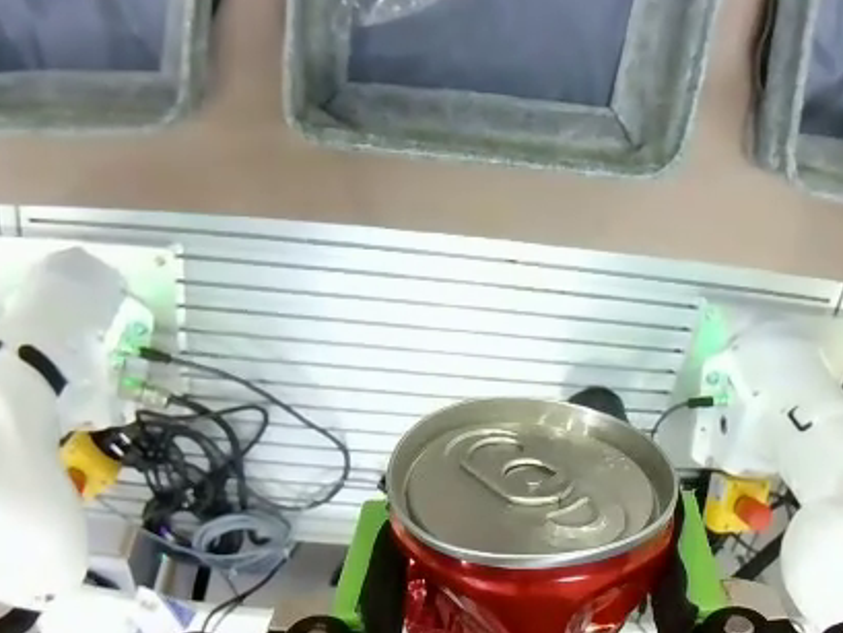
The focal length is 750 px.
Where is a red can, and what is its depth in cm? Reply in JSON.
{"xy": [532, 508], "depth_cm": 12.4}
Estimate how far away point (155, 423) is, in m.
0.830
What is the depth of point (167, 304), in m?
0.767
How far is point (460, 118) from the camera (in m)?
0.558
